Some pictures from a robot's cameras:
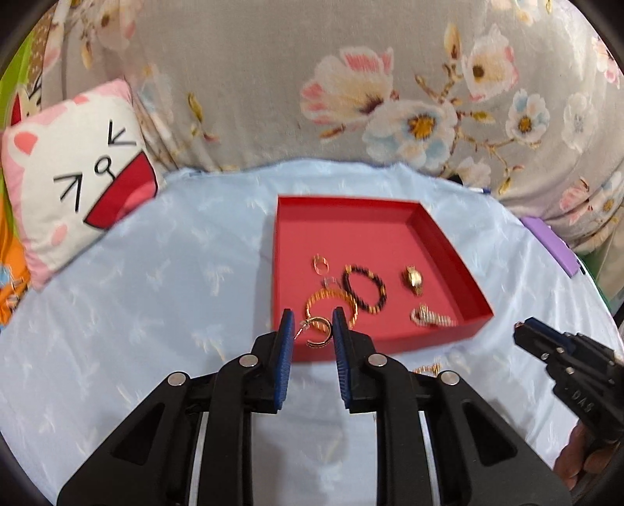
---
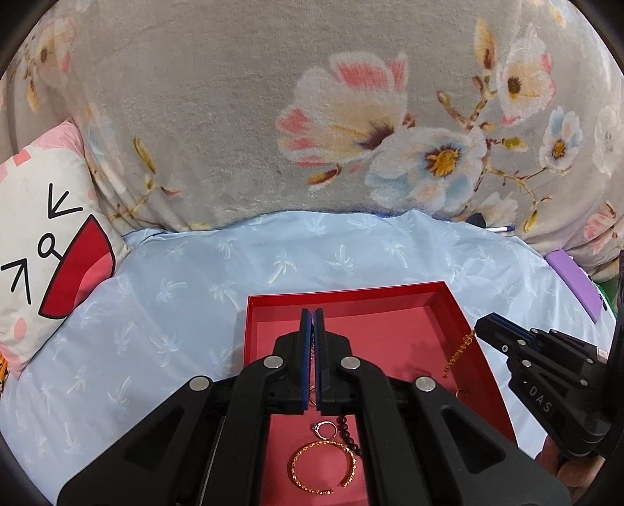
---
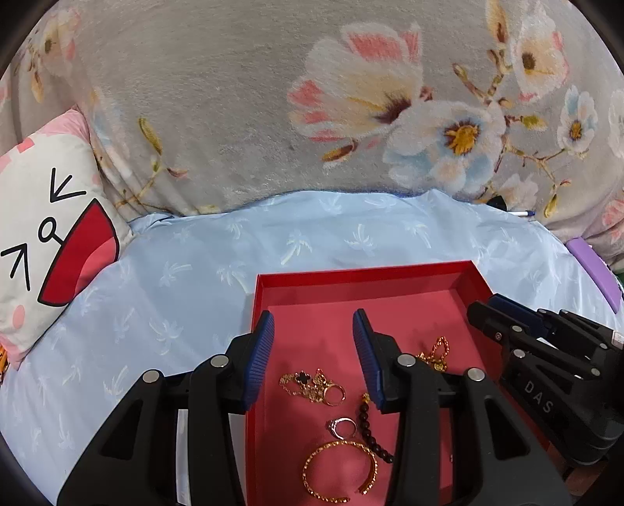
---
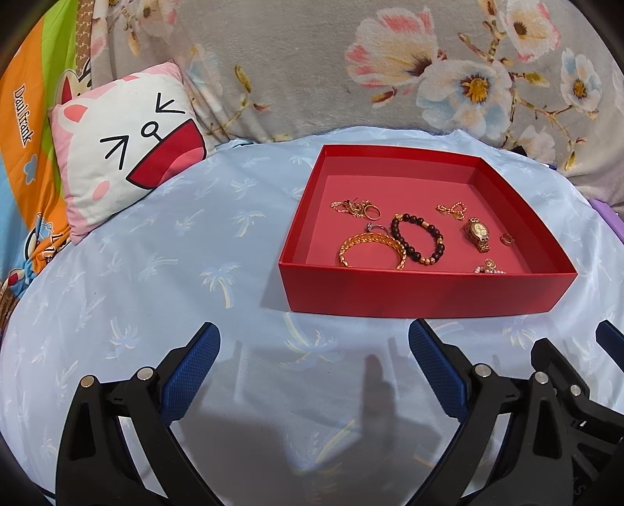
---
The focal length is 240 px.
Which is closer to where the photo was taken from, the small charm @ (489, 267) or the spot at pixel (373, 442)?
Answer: spot at pixel (373, 442)
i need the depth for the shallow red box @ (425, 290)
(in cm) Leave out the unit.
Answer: 13.4
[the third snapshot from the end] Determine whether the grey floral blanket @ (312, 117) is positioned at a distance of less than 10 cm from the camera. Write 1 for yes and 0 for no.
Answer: 0
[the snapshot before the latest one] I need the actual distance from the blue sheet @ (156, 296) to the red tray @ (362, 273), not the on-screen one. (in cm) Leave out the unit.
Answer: 24.4
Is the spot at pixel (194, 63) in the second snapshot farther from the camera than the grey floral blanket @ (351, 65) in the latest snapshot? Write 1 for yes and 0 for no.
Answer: 0
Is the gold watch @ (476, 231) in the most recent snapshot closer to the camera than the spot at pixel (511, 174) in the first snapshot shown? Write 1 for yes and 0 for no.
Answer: 1
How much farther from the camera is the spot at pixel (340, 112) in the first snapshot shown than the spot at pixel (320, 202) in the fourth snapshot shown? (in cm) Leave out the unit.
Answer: 14.3
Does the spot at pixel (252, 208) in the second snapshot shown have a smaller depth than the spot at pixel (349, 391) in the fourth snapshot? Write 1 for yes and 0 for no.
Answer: 0
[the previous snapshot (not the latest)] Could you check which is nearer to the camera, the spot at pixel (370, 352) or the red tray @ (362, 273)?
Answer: spot at pixel (370, 352)
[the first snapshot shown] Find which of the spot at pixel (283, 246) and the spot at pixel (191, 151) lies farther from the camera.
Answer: spot at pixel (191, 151)
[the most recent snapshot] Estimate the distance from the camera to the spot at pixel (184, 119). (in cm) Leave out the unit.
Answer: 38.9
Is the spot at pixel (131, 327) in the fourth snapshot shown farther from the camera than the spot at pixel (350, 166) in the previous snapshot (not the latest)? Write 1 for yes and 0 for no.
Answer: 0
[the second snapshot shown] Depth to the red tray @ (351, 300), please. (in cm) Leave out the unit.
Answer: 27.0
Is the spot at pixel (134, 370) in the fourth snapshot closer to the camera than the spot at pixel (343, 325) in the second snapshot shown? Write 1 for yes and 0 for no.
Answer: 1
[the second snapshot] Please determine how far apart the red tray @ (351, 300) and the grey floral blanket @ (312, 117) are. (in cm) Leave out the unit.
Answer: 23.9
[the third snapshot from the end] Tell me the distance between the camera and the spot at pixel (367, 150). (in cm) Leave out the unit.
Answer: 32.6
